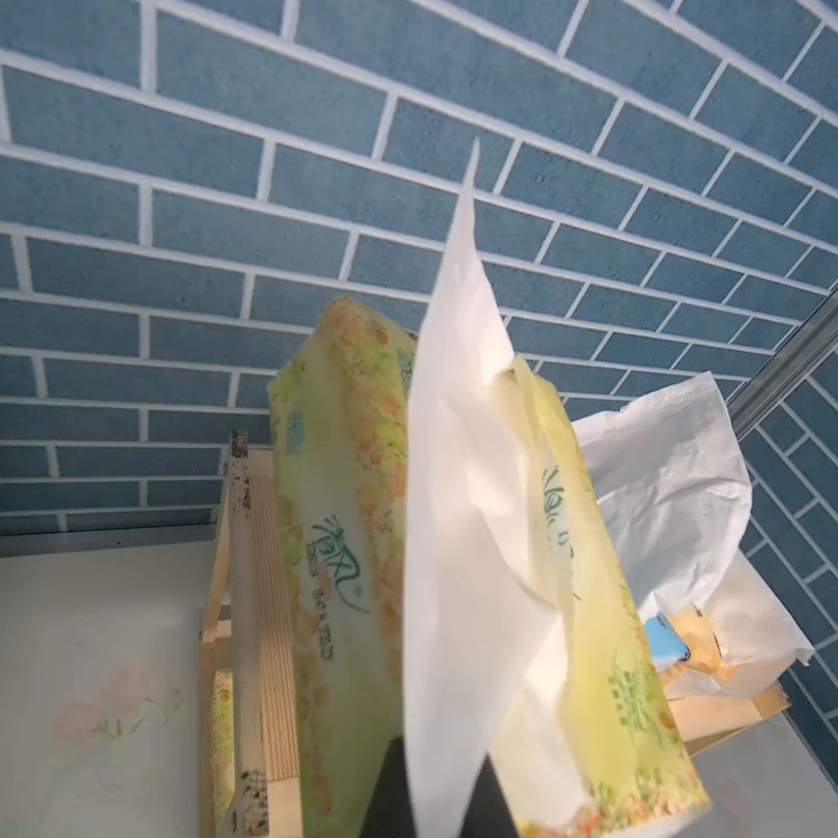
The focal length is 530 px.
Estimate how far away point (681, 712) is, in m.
0.29
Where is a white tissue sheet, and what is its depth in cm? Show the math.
Pixel: (663, 454)
Edge pixels: (642, 396), (709, 596)
Span in the image = √((709 - 642)² + (596 - 396)²) = 211 px
Actual span ≈ 11.3 cm
Depth = focal length · actual span / span in the image = 530 · 11.3 / 211 = 28.4 cm
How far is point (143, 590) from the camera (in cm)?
44.4
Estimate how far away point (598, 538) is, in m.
0.14
